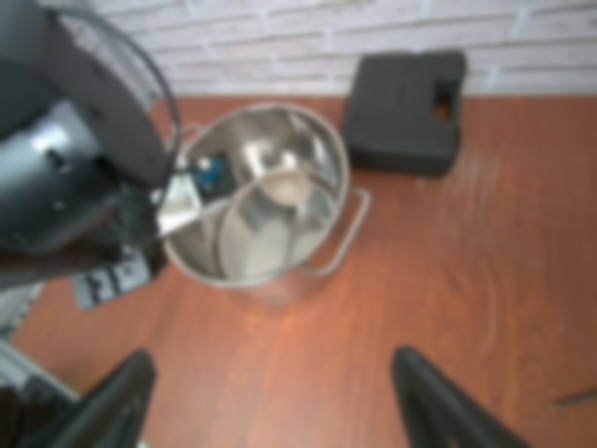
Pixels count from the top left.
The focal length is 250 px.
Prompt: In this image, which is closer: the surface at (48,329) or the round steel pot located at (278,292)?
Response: the round steel pot located at (278,292)

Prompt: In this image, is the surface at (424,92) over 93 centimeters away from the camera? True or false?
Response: false

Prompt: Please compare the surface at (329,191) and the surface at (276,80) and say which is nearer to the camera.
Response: the surface at (329,191)

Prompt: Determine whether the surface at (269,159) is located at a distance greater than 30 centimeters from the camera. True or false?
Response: true

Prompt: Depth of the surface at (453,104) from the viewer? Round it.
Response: 47 centimeters

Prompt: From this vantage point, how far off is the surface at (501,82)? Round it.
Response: 52 centimeters

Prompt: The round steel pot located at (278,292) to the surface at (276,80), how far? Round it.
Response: 52 centimeters

